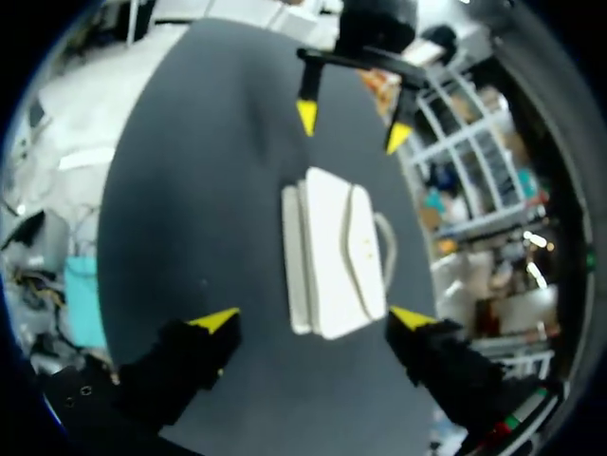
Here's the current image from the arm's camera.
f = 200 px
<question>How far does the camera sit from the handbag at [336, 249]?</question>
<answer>I'd estimate 23.4 centimetres.</answer>
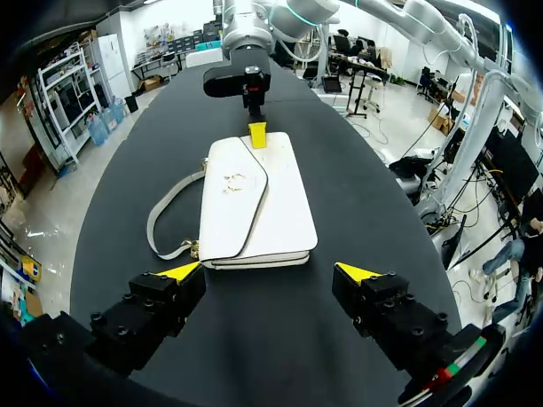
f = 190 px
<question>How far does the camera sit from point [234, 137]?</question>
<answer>I'd estimate 30.4 centimetres.</answer>
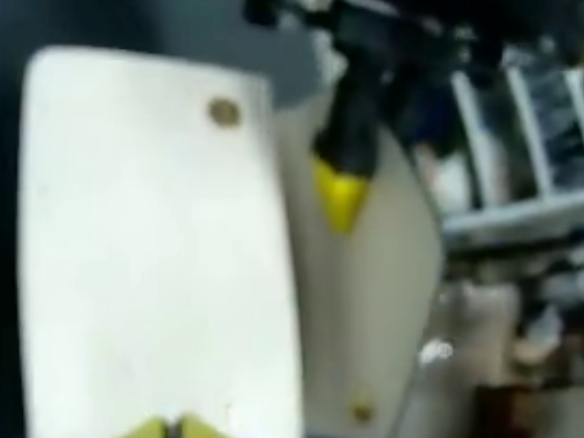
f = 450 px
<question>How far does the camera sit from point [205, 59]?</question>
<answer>I'd estimate 36.9 centimetres.</answer>
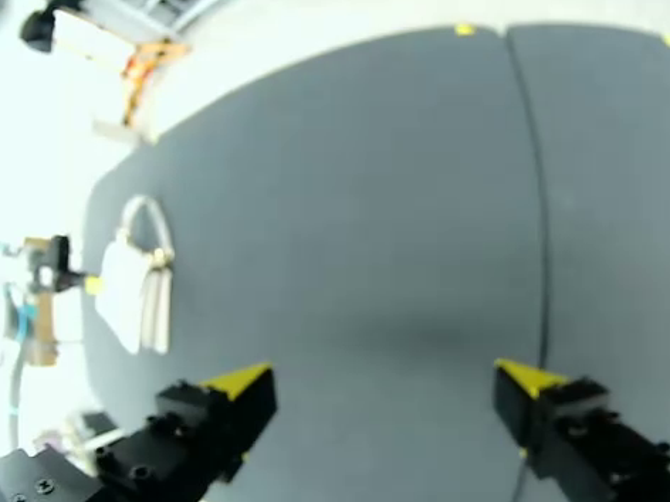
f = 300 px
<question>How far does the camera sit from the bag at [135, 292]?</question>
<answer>I'd estimate 37.8 centimetres.</answer>
